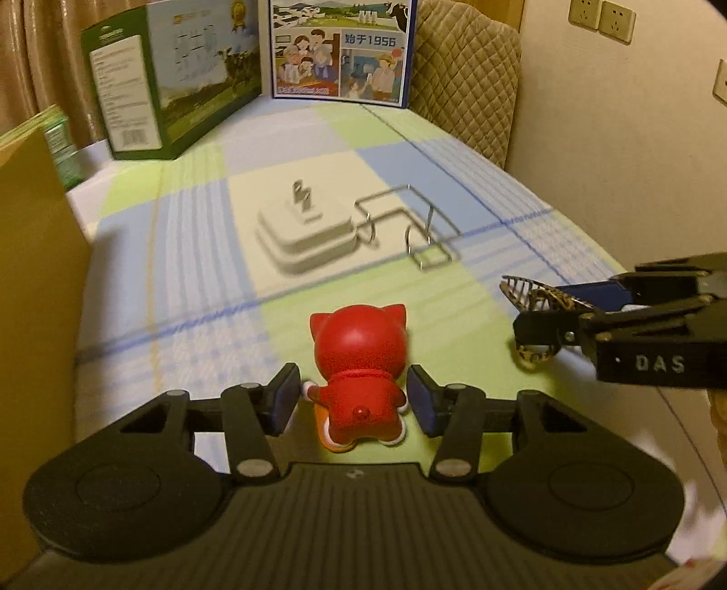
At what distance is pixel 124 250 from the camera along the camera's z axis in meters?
0.242

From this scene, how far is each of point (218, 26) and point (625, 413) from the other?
0.597m

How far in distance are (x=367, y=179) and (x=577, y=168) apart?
66.2 cm

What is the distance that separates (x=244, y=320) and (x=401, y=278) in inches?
4.29

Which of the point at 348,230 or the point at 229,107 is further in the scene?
the point at 229,107

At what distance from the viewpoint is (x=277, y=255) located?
224 mm

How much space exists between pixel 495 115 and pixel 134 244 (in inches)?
30.45

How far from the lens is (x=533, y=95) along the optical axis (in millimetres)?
688

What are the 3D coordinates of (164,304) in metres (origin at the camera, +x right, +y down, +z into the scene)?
(-0.132, 0.011, 0.208)

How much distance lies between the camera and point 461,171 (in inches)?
13.70

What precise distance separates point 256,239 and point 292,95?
1.203ft

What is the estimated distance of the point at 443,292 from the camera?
0.743ft

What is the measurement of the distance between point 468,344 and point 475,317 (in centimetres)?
2.3

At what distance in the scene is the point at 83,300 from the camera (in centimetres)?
20.3

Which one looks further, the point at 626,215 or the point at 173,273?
the point at 626,215

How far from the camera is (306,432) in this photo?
158 mm

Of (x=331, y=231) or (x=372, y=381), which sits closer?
(x=372, y=381)

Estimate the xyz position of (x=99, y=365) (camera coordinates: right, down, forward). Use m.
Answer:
(-0.166, 0.050, 0.171)

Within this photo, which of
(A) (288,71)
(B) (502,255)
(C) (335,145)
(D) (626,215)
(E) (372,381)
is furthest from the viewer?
(D) (626,215)

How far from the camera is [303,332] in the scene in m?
0.200

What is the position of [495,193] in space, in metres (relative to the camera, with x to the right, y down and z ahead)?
(0.144, -0.098, 0.321)

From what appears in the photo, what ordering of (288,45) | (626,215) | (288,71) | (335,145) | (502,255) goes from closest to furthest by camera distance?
(502,255), (335,145), (288,45), (288,71), (626,215)

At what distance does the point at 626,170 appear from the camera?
0.543 m
